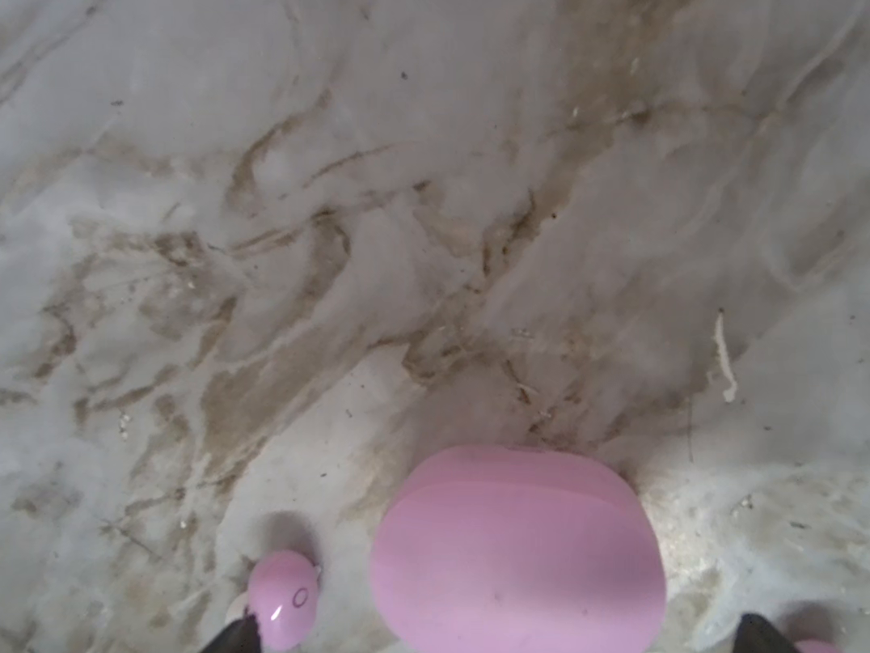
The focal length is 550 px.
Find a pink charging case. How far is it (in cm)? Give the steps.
Pixel: (517, 575)
Edge pixels: (372, 550), (663, 576)
Size in pixels = sqrt((663 - 372)**2 + (576 - 550)**2) = 292 px
Actual size ~ 5.7 cm
Distance = focal length * actual size / size in pixels = 550 * 5.7 / 292 = 10.7 cm
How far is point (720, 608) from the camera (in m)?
0.131
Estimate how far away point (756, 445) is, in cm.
12.2
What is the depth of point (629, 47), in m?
0.108
